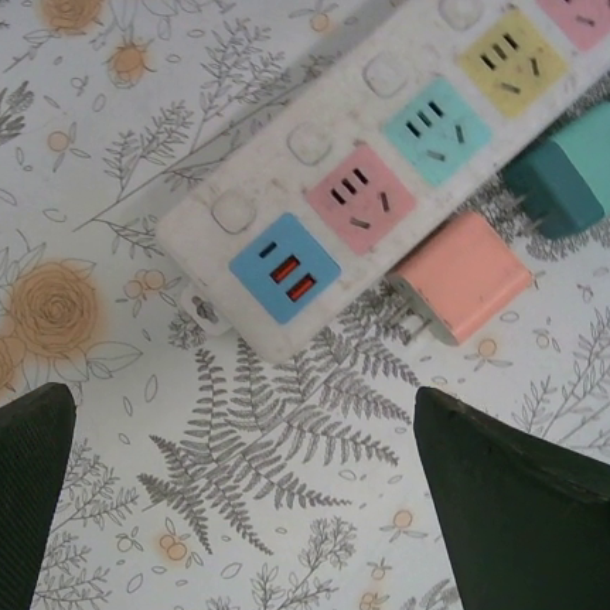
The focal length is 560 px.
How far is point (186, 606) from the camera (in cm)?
25.8
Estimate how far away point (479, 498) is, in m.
0.108
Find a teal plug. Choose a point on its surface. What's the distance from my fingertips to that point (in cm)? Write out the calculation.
Where the fingertips would meet: at (241, 396), depth ≈ 14.9 cm
Teal plug: at (576, 176), depth ≈ 23.0 cm
Ahead = object depth - fingertip depth = 23.0 - 14.9 = 8.1 cm
Right of the fingertips ≈ 14.1 cm
Down from the fingertips ≈ -8.2 cm
Total distance = sqrt(ahead^2 + right^2 + down^2) = sqrt(8.1^2 + 14.1^2 + (-8.2)^2) = 18.2 cm
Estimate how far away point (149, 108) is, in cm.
25.5
